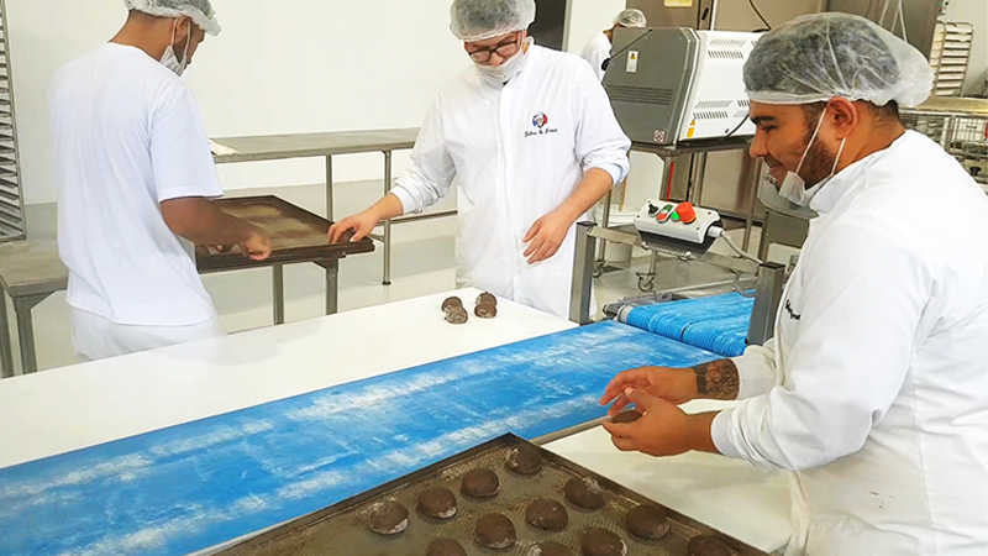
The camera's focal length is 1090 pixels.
- measured depth of the spot at pixel (871, 355): 167 centimetres
- front-most of the white t-shirt at pixel (127, 187), the baking tray at pixel (283, 234): The white t-shirt
- proximity winner the spot at pixel (721, 56) vs the white trousers: The white trousers
- line length the machine control box at pixel (676, 221) to the baking tray at pixel (283, 234): 128 centimetres
- the machine control box depth (from camera): 266 centimetres
- measured distance the white trousers at pixel (130, 336) to the spot at pixel (192, 226): 31 centimetres
